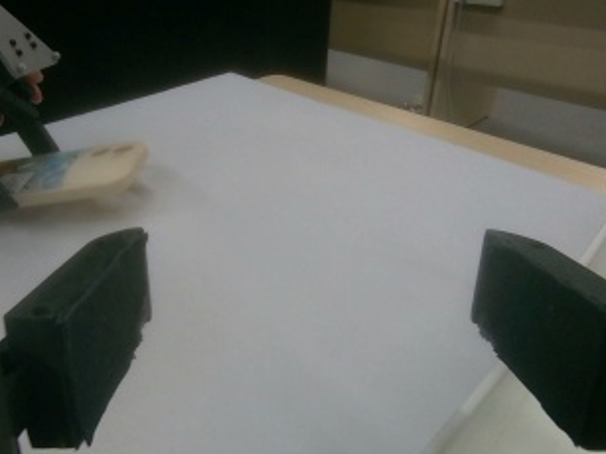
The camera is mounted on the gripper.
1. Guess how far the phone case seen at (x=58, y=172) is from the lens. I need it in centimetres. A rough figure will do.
35
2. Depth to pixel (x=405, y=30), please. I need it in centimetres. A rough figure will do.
177
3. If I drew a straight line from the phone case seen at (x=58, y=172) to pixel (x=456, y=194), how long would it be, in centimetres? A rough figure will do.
35
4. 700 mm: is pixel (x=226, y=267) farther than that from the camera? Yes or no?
No.
